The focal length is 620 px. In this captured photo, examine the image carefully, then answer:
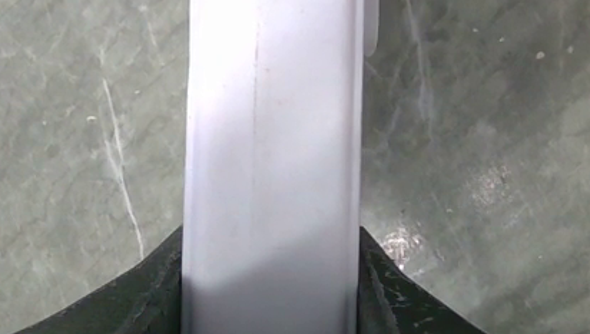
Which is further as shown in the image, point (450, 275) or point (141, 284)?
point (450, 275)

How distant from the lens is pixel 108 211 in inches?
10.84

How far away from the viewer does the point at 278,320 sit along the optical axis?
0.330 feet

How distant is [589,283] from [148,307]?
0.704 feet

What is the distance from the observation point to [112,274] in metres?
0.283

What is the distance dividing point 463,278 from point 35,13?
0.690ft

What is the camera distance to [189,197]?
0.328ft

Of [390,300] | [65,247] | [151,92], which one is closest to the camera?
[390,300]

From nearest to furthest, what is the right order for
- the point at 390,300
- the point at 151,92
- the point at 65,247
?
the point at 390,300 < the point at 151,92 < the point at 65,247

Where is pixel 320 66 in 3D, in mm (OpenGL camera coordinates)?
(4, 16, -99)

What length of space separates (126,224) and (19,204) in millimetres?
51

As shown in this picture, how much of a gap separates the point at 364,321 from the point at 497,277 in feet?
0.578

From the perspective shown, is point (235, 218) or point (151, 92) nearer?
point (235, 218)

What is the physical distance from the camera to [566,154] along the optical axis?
0.784 ft

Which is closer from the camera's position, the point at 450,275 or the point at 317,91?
the point at 317,91

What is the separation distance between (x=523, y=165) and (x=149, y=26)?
0.160 m

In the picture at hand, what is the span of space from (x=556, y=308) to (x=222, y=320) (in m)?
0.199

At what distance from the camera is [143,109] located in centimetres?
26.1

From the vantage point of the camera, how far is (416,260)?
259 millimetres

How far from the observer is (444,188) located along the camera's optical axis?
250 mm

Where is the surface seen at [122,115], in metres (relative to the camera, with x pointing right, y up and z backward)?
(-0.073, 0.022, -0.263)

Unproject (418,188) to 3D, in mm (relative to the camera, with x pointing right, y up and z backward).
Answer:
(51, -9, -251)

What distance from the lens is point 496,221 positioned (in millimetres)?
250
